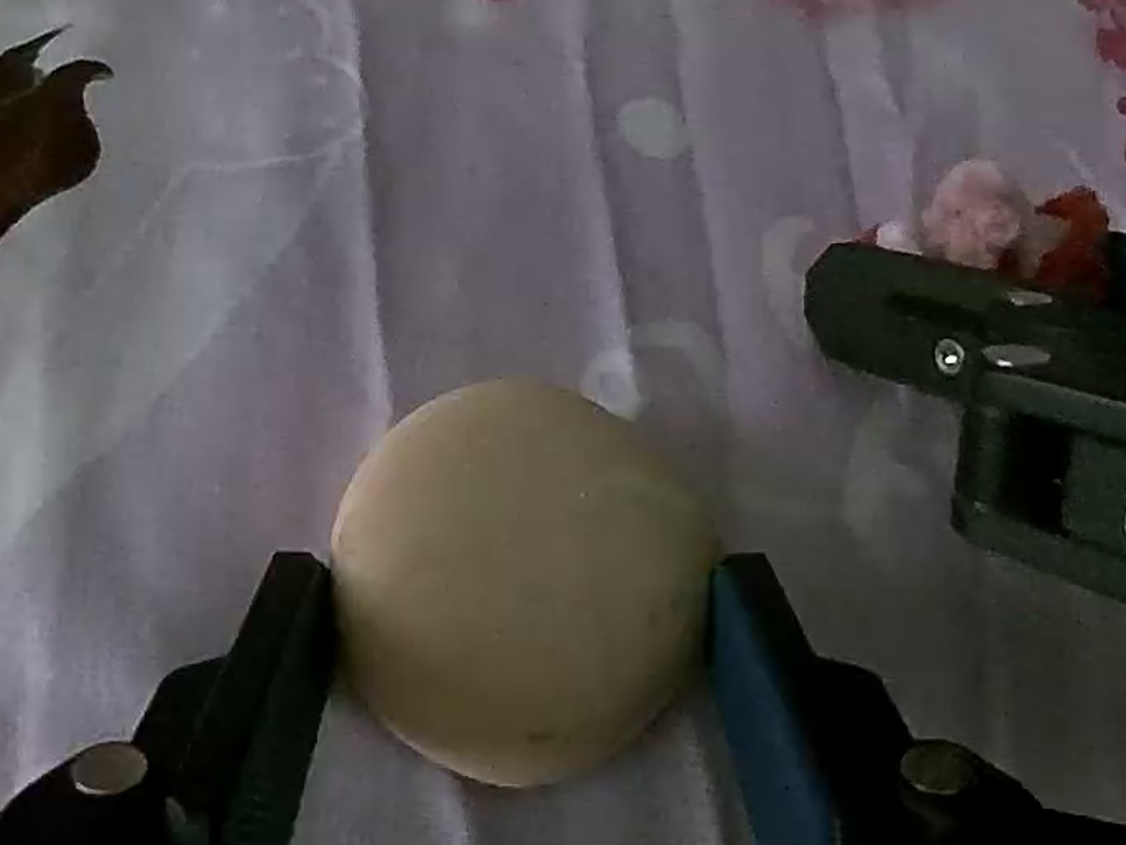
### the beige ball at 525,582, width
In centimeters, please. A rough figure will do. Digits only.
5

### In terms of distance to the camera, which is greater: the printed cloth at 516,48 or the beige ball at 525,582?
printed cloth

